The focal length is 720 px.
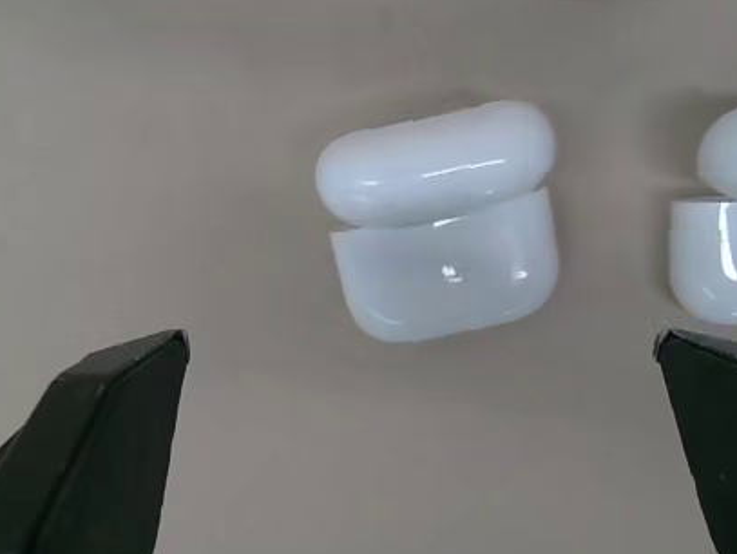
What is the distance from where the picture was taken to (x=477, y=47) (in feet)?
0.536

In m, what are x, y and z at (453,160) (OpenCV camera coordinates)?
(0.018, -0.025, 0.154)

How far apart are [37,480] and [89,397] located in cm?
1.2

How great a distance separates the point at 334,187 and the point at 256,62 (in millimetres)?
34

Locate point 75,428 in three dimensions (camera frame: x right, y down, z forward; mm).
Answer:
(-29, 15, 68)

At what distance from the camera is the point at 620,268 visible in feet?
0.573

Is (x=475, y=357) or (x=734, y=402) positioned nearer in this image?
(x=734, y=402)

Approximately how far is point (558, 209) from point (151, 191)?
97 millimetres

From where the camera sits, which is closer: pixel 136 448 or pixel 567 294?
pixel 136 448

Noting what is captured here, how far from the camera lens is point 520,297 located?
17.1cm

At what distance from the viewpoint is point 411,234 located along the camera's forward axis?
0.547ft

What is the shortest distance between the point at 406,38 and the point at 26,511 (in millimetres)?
132

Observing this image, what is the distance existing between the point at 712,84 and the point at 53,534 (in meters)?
0.166

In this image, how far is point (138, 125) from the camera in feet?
0.539

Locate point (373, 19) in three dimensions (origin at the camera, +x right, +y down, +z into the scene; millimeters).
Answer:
(1, -57, 161)

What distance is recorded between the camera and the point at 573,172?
0.561 ft

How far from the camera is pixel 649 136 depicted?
0.170 metres

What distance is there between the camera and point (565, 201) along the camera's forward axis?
172mm

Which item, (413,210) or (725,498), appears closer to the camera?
(725,498)

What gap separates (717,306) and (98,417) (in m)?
0.147

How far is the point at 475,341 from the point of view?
0.176 m
